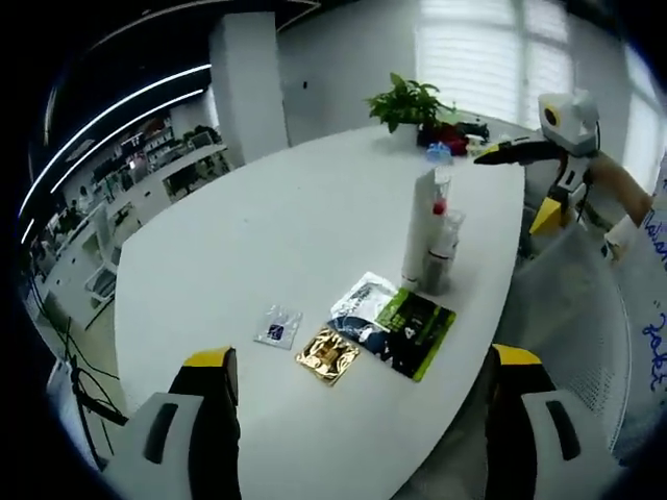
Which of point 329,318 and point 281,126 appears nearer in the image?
point 329,318

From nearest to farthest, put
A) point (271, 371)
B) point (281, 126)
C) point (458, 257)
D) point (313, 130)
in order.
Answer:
point (271, 371) < point (458, 257) < point (281, 126) < point (313, 130)

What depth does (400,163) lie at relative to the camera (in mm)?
774

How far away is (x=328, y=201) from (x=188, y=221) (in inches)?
19.49

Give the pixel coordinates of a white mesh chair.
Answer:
(569, 302)

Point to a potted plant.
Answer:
(409, 102)

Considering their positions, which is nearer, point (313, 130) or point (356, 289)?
point (356, 289)

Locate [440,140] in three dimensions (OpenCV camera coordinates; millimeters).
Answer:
(405, -552, 892)

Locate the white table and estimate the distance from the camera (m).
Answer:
(270, 219), 0.524 m

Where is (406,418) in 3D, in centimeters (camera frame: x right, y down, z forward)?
(5.9, 18.5, 19.7)

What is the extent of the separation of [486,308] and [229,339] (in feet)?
1.311

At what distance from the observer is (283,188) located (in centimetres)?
66.4

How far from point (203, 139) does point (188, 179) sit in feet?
3.290

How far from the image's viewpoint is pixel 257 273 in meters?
0.386

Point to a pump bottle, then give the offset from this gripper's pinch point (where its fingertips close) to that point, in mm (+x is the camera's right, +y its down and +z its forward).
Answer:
[442, 245], offset (113, -64, 140)

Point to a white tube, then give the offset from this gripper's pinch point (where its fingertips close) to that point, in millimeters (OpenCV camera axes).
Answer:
(421, 229), offset (81, -82, 128)

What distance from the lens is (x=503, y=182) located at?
2.142ft

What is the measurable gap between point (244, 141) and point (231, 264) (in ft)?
8.192

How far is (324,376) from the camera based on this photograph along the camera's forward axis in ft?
0.798

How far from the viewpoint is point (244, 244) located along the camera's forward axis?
45.5cm

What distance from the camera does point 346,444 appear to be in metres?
0.178

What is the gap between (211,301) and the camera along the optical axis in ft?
1.103
